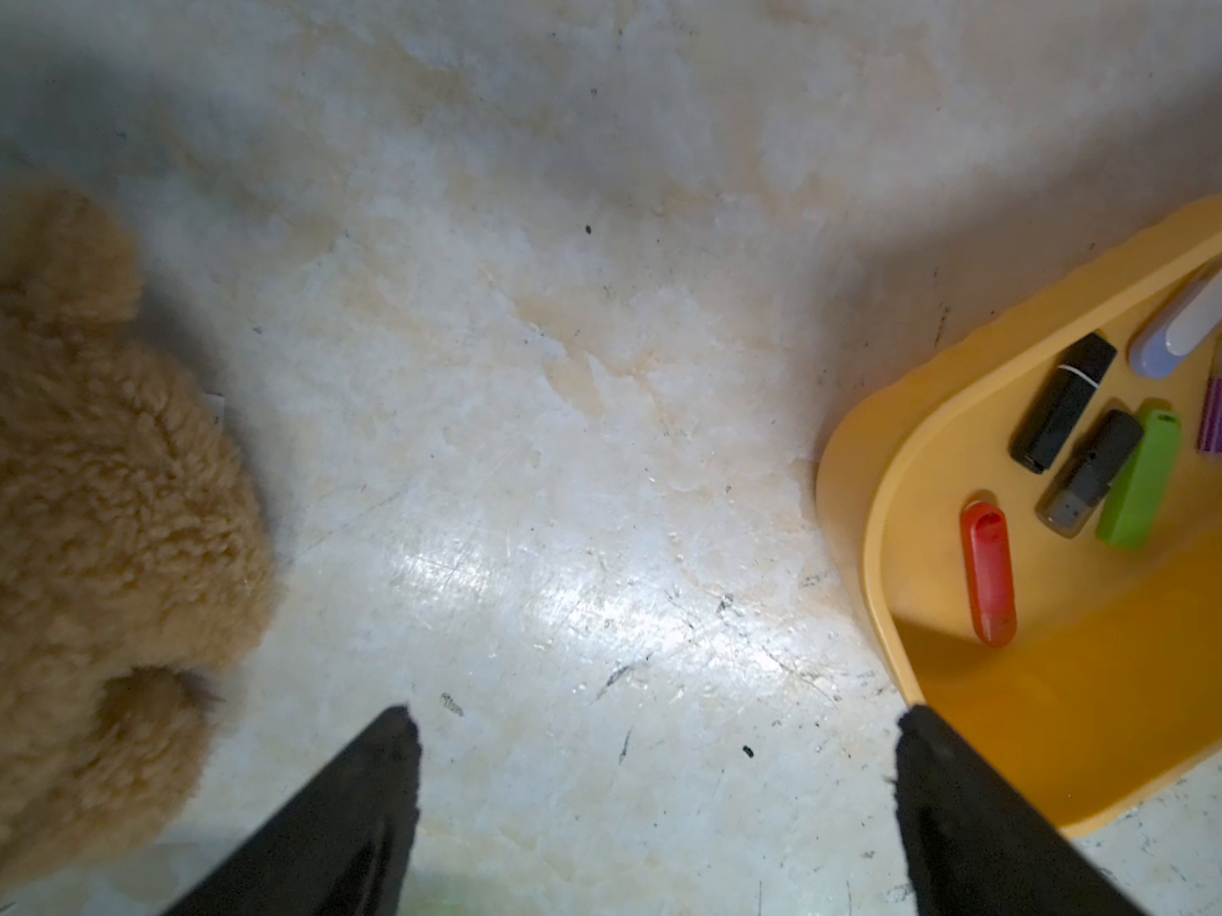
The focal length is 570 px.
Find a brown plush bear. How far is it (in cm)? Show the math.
Pixel: (78, 555)
Endpoints: (78, 193), (78, 859)
Apparent span = 859 − 193 = 666 px
True span ≈ 17.0 cm
Distance from the camera = focal length × true span ÷ apparent span = 570 × 17.0 ÷ 666 = 14.5 cm
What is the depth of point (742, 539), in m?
0.232
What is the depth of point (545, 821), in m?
0.240
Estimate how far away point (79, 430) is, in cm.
14.0
